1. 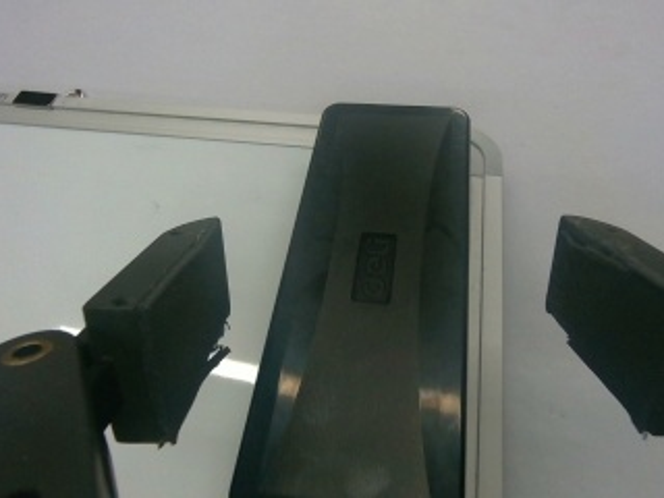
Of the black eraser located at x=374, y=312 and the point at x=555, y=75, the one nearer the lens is the black eraser located at x=374, y=312.
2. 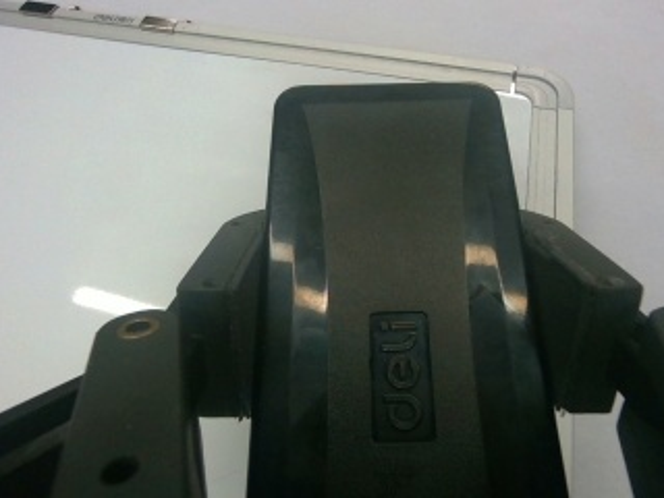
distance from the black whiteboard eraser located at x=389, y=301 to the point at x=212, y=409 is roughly 3 centimeters
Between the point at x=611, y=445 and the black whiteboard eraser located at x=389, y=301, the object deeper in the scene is the point at x=611, y=445.
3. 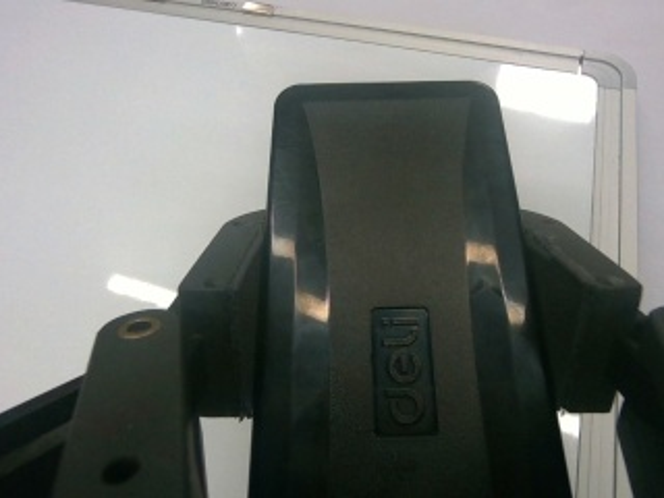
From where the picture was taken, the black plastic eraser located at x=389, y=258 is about 8 centimeters away.
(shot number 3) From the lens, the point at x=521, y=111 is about 21 centimeters away.
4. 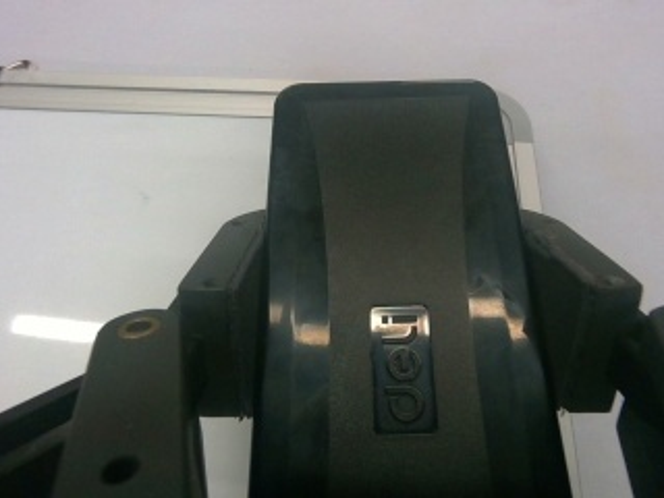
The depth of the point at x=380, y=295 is 8 centimeters.
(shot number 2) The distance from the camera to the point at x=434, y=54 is 21 centimeters.
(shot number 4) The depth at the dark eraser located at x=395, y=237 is 8 centimeters.
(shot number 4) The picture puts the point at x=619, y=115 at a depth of 17 centimeters.
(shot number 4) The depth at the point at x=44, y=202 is 15 centimeters.
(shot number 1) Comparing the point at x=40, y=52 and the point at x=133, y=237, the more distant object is the point at x=40, y=52.
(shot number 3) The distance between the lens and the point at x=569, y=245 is 8 centimeters.
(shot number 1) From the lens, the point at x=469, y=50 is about 22 centimeters away.
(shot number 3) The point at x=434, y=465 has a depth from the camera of 7 centimeters.
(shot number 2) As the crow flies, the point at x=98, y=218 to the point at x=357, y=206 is 14 centimeters.
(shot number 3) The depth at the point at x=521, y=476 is 7 centimeters.
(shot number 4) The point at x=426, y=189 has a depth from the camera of 9 centimeters.
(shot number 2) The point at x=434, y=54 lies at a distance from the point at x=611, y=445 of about 18 centimeters.
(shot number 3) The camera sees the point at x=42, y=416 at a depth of 7 centimeters.
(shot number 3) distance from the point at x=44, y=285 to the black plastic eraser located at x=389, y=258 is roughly 17 centimeters
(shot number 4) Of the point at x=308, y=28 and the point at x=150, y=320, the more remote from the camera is the point at x=308, y=28.
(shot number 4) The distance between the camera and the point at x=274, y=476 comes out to 7 centimeters.
